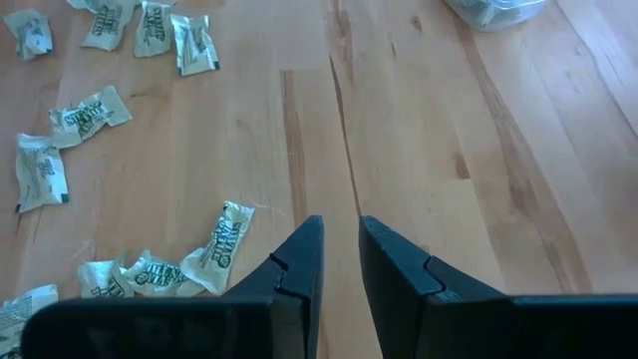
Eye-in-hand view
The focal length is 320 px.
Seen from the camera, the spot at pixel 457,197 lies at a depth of 230 mm.
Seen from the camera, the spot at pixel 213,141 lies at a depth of 242 mm.
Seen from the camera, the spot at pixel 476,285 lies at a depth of 64 mm.
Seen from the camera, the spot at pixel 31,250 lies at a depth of 208 mm.
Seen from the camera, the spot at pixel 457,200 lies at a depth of 229 mm.
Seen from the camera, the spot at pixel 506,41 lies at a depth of 287 mm.
